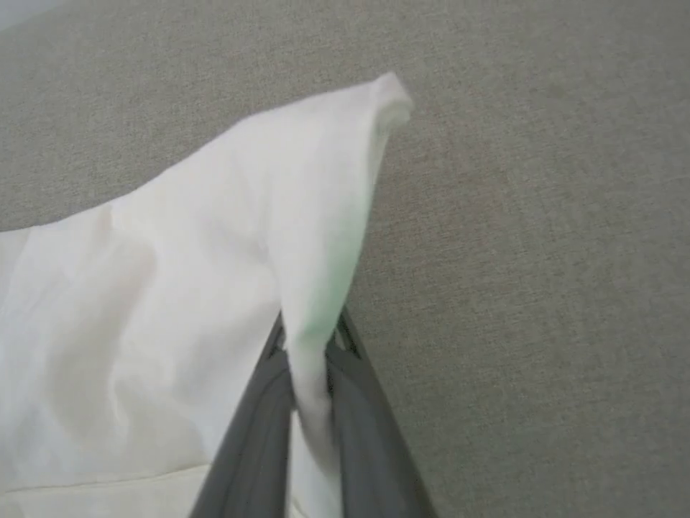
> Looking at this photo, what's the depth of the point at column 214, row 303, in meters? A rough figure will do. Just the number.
0.15
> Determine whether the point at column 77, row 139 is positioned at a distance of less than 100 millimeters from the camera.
No.
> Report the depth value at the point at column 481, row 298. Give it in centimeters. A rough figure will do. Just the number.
16
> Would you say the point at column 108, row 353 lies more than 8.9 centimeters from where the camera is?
Yes.
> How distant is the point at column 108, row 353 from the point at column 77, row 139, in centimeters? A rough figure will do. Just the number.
14
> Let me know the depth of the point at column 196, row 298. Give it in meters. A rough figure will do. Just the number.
0.15
